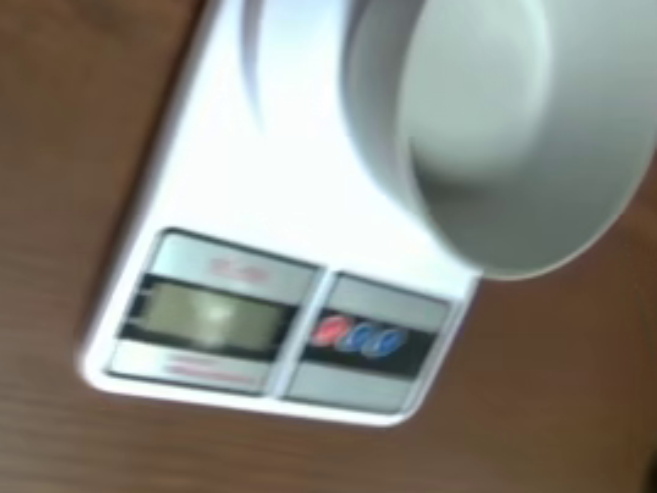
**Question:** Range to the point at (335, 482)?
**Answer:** That's 358 millimetres.

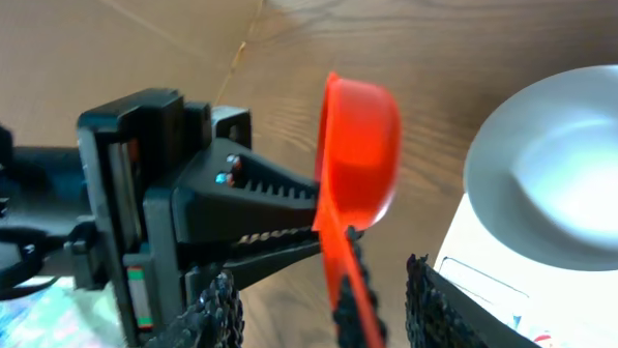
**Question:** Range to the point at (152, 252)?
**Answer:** That's 118 millimetres.

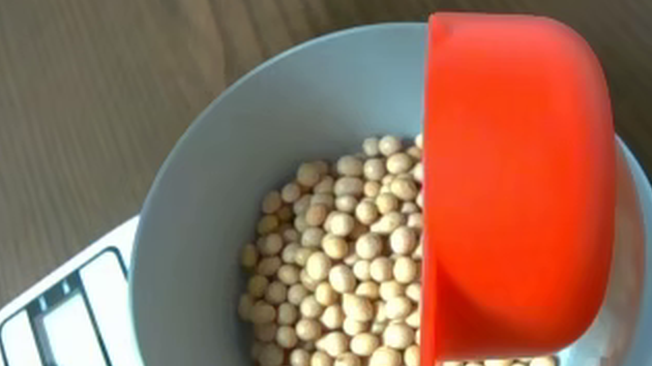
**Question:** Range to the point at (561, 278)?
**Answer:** That's 89 millimetres.

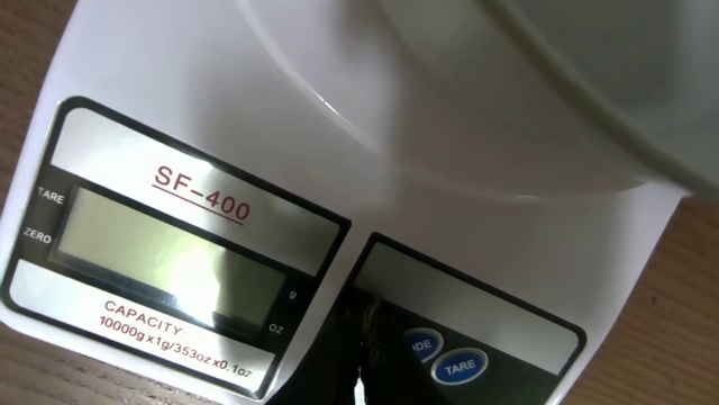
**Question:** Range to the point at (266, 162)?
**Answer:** That's 84 millimetres.

